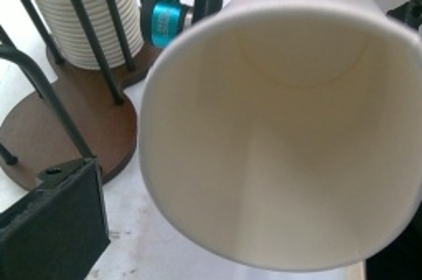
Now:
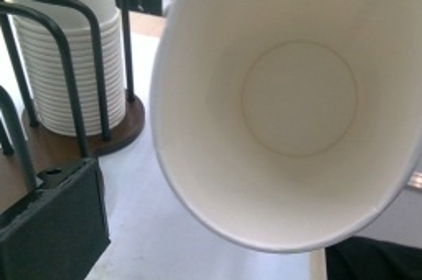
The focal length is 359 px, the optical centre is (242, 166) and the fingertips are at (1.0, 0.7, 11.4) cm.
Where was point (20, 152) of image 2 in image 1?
[51, 99]
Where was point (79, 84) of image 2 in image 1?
[93, 18]
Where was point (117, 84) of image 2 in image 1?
[132, 9]
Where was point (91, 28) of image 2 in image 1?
out of view
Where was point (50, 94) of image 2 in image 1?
[67, 31]
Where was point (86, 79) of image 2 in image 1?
[99, 12]
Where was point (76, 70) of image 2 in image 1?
[87, 4]
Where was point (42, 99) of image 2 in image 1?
[60, 37]
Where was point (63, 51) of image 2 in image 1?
out of view
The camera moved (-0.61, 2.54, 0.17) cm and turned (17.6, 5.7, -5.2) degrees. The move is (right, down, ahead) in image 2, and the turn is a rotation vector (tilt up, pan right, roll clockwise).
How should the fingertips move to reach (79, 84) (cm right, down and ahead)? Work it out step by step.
In image 1: (93, 18)
Lens distortion: small
With the camera's turn undone = (93, 18) rotated by (-17.6, -5.7, 5.2) degrees = (72, 118)
Disparity in y = 118 − 84 = 34 px
Pixels from centre = 118 − 166 = -48 px
Depth = (focal length × move down − pixels from centre × move ahead) ÷ disparity = (359 × 2.54 − (-48) × 0.17) ÷ 34 = (911.86 − (-8.16)) ÷ 34 = 920.02 ÷ 34 = 27.1 cm
Right of the camera = (x − centre x) × depth ÷ focal length = (79 − 242) × 27.1 ÷ 359 = -12.3 cm
Down from the camera = (y − centre y) × depth ÷ focal length = (84 − 166) × 27.1 ÷ 359 = -6.2 cm
From the fingertips = (right, down, depth) − fingertips = (-12.3, -6.2, 27.1) − (1.0, 0.7, 11.4) = (-13.3, -6.9, 15.7) cm
Between the fingers? no
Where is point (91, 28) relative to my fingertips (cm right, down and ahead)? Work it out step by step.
In image 1: out of view, so can't triangulate
Estimated depth ≈ 24.4 cm
Right of the camera = (x − centre x) × depth ÷ focal length = (91 − 242) × 24.4 ÷ 359 = -10.3 cm
Down from the camera = (y − centre y) × depth ÷ focal length = (28 − 166) × 24.4 ÷ 359 = -9.4 cm
From the fingertips = (right, down, depth) − fingertips = (-10.3, -9.4, 24.4) − (1.0, 0.7, 11.4) = (-11.3, -10.1, 13.0) cm
Between the fingers? no
